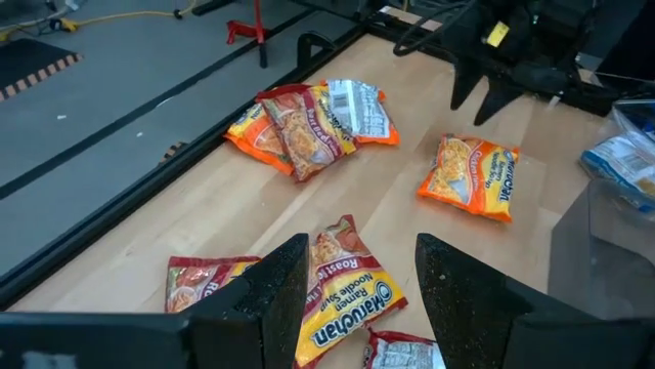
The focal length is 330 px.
Input: How much jaw opening does the orange packet near column 471, row 176 require?
Output: 10.3 centimeters wide.
Input: In this picture, how far from the camera is the dark red packet near column 343, row 292?
Output: Around 30.9 centimeters.
Input: Depth reading at the orange packet near column 471, row 176?
Output: It's roughly 44.6 centimeters from the lens.
Input: please estimate depth for the wooden table near column 205, row 205
Output: Somewhere near 41.0 centimeters.
